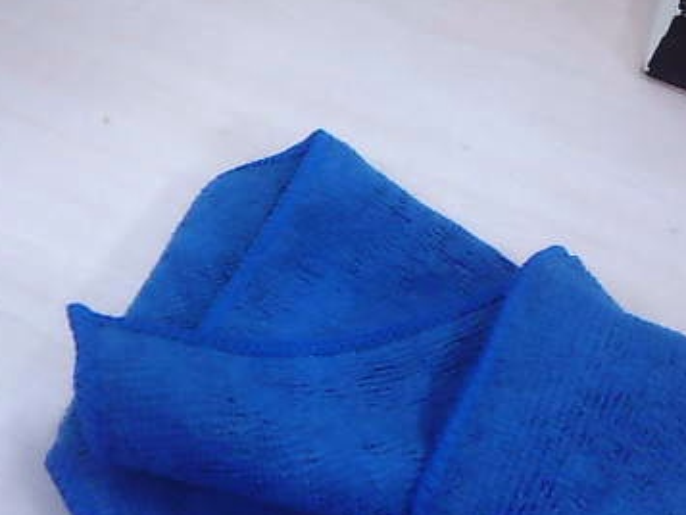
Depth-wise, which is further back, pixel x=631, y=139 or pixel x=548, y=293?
Pixel x=631, y=139.
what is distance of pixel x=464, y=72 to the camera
32.8 centimetres.
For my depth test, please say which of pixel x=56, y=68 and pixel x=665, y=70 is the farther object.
Pixel x=665, y=70.
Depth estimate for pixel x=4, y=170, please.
24.8 centimetres.
